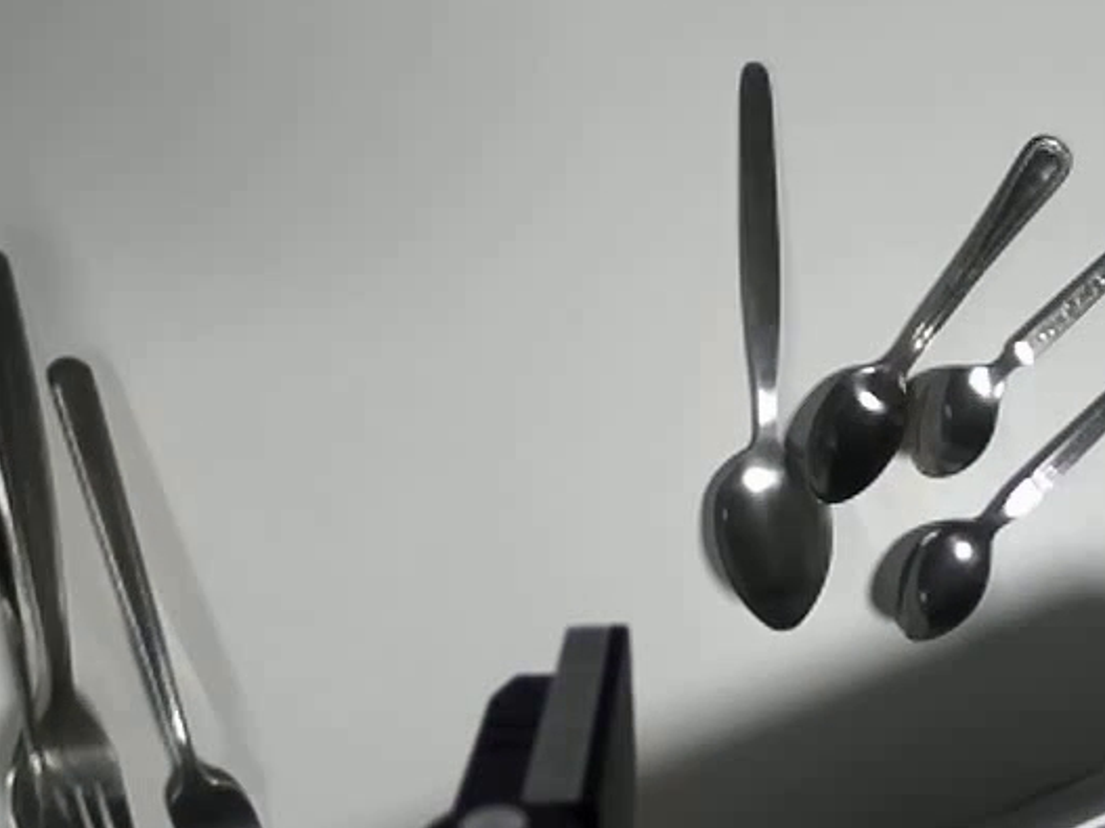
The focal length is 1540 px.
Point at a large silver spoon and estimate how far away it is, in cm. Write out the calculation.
Position in the image: (856, 407)
Opposite edges: (807, 480), (1066, 148)
Span in the image = sqrt((1066 - 807)^2 + (480 - 148)^2) = 421 px
Real span: about 12.7 cm
Distance = focal length * real span / span in the image = 1540 * 12.7 / 421 = 46.5 cm
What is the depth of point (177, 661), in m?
0.452
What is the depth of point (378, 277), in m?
0.441
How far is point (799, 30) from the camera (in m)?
0.448
